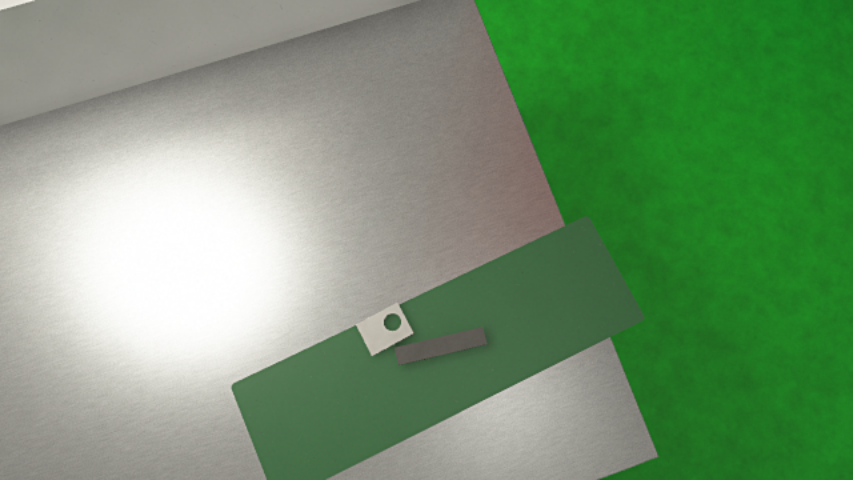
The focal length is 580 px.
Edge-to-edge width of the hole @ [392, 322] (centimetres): 3.0
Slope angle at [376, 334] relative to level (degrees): 0
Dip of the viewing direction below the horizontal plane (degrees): 77
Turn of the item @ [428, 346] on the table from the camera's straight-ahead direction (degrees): 76
